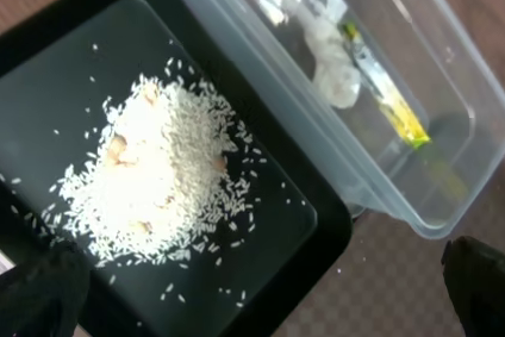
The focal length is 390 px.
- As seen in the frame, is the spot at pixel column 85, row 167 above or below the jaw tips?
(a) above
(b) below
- a
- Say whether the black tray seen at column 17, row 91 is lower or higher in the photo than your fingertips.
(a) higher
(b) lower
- a
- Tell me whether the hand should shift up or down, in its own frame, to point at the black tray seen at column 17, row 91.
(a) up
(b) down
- b
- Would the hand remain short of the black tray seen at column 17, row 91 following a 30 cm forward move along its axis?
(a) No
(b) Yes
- a
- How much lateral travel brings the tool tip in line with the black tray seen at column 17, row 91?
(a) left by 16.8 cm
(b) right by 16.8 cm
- a
